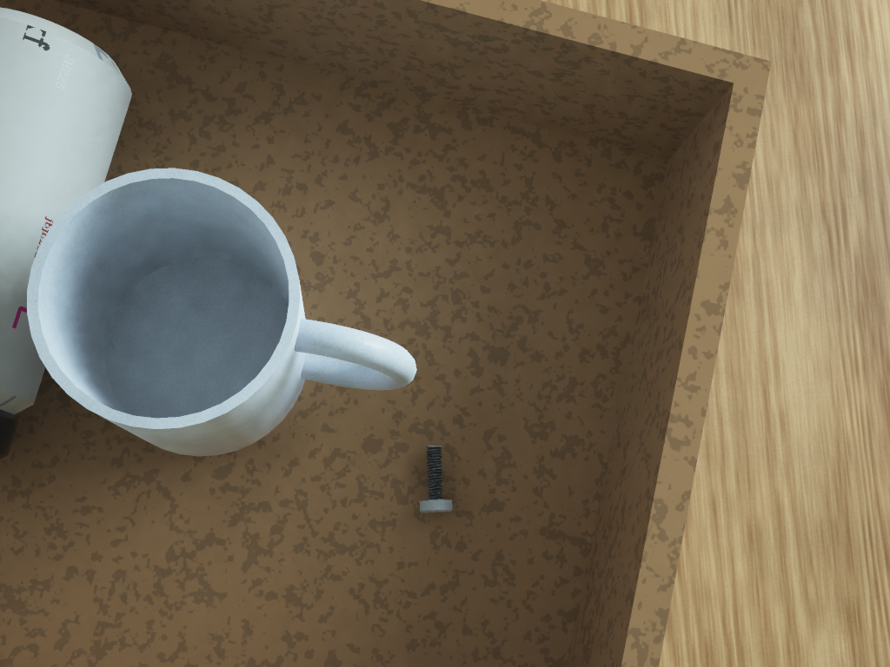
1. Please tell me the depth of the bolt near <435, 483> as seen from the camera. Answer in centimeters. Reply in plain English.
Approximately 38.3 centimetres.
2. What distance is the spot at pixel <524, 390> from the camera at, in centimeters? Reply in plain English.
It's 40.0 centimetres away.
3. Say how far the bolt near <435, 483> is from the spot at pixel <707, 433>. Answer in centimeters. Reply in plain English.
I'd say 10.4 centimetres.
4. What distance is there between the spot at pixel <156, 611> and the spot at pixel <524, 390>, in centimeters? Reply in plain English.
Looks like 15.0 centimetres.
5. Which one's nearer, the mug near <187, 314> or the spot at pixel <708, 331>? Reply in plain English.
The spot at pixel <708, 331> is closest.
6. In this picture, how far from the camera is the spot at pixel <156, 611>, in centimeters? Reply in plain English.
That's 37.3 centimetres.
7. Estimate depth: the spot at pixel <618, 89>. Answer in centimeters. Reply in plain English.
That's 37.5 centimetres.
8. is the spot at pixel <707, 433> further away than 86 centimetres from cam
No.
